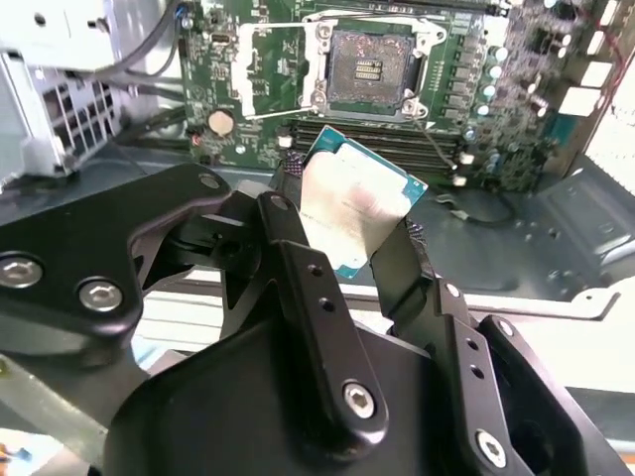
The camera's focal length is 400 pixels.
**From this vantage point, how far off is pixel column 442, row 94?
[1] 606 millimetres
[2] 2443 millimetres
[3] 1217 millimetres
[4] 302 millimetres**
4

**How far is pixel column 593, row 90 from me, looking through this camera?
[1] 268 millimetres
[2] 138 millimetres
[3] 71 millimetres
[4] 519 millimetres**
1

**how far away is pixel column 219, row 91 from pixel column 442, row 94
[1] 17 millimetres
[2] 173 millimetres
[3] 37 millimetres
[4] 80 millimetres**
2

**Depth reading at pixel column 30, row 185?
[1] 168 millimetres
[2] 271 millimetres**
2

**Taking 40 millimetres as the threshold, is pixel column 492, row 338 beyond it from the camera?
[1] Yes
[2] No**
1

